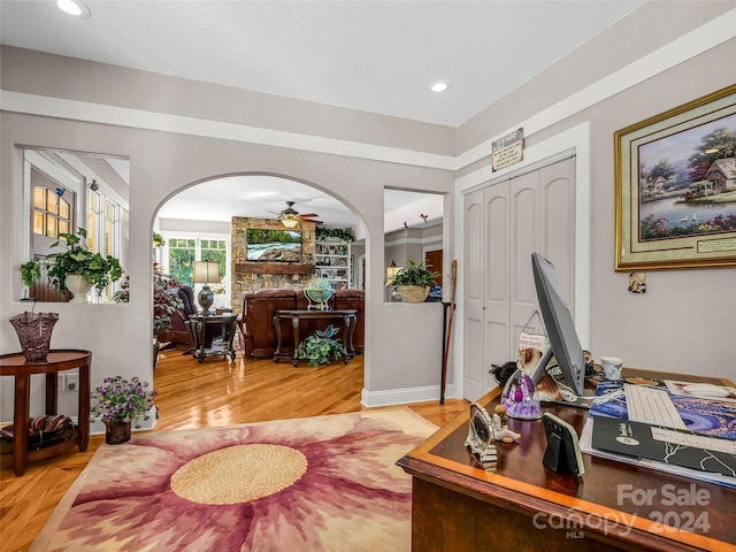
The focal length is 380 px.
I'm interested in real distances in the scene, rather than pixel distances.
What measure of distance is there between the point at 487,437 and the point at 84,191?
4.96m

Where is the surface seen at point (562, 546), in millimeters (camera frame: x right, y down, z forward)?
(320, 445, 630)

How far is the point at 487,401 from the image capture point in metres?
1.18

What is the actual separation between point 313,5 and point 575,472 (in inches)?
100

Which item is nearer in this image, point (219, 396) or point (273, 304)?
point (219, 396)

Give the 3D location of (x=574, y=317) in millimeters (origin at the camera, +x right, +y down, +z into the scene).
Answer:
(1363, 277, 2529)

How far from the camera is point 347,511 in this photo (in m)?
1.81

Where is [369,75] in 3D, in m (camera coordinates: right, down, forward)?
(0.01, -1.54, 2.94)

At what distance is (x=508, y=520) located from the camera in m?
0.68

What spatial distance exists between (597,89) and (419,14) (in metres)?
1.21

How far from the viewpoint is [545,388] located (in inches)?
44.7

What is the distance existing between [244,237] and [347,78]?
641cm

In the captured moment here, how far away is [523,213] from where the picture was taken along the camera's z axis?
3.03m

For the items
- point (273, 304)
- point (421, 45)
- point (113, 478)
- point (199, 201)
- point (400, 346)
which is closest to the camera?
point (113, 478)

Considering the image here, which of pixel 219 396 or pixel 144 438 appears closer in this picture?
pixel 144 438

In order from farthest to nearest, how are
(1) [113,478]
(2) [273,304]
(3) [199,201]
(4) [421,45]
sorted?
(3) [199,201], (2) [273,304], (4) [421,45], (1) [113,478]

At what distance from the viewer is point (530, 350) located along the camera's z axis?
1.15 m

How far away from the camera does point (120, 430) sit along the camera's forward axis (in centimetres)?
257

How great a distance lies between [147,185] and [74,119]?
2.06 ft

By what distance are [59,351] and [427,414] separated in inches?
108

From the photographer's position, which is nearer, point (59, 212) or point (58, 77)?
point (58, 77)

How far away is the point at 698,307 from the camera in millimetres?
1878

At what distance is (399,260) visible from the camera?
370 inches
